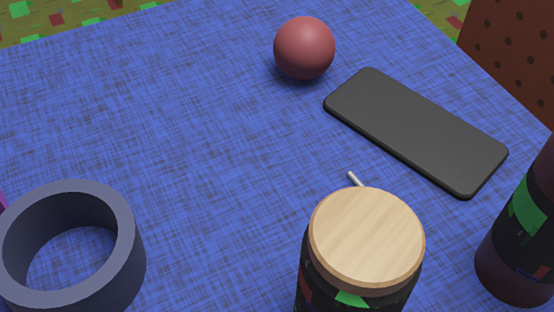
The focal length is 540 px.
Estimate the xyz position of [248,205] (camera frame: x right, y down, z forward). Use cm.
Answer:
(-2.3, 4.0, 43.9)

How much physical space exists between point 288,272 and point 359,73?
221mm

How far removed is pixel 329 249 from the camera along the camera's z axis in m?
0.278

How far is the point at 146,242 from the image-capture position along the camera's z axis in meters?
0.416

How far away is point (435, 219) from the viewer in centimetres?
43.6

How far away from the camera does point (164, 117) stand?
49.7 cm

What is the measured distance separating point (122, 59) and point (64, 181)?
19.3 cm

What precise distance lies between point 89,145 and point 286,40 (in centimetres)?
20.0

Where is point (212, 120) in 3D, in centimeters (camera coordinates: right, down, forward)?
(-5.9, -3.3, 49.6)

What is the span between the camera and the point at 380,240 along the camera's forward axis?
0.282 meters

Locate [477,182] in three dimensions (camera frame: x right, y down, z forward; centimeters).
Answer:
(16.6, 2.2, 44.9)

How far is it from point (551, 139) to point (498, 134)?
0.634ft

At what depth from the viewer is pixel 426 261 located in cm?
41.2

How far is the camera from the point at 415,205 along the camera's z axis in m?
0.443

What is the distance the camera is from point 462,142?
0.476 meters

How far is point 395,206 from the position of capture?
0.295m

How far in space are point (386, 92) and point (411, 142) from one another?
6.2 centimetres
